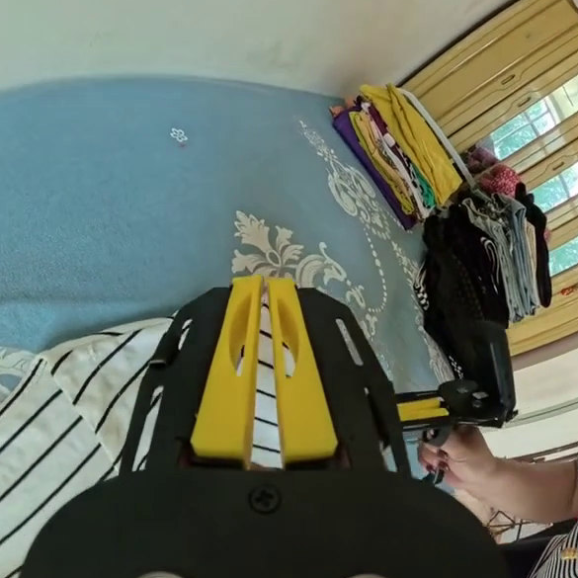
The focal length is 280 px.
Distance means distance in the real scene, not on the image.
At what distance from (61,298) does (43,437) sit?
0.305ft

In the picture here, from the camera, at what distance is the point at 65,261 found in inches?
6.29

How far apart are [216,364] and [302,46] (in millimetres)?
655

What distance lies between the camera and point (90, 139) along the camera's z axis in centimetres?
19.9

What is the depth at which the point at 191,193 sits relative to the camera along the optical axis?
0.860ft

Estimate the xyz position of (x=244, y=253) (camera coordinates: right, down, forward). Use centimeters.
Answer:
(-4.6, -3.7, 28.3)

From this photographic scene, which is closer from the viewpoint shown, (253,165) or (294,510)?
(294,510)

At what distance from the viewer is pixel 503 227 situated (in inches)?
24.59

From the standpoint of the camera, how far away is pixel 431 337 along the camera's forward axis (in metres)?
0.539

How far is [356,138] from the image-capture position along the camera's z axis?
0.639 m

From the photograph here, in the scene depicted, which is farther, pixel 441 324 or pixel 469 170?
pixel 469 170

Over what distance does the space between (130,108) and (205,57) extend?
0.187m

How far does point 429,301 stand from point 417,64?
3.824 ft

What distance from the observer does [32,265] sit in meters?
0.142

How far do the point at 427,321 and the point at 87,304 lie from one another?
56.5 cm

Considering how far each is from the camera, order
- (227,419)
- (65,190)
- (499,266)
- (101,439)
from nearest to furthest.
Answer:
(227,419) → (101,439) → (65,190) → (499,266)

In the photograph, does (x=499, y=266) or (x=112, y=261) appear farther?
(x=499, y=266)

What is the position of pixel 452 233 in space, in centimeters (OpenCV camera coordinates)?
(47.7, -15.9, 73.0)

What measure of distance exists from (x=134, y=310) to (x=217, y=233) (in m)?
0.117

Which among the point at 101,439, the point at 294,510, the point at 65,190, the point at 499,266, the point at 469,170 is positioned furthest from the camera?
the point at 469,170

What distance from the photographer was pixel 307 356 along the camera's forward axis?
3.37 inches

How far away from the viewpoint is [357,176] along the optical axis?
601mm

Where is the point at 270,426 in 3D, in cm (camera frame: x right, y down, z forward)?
(-1.4, 11.5, 21.6)
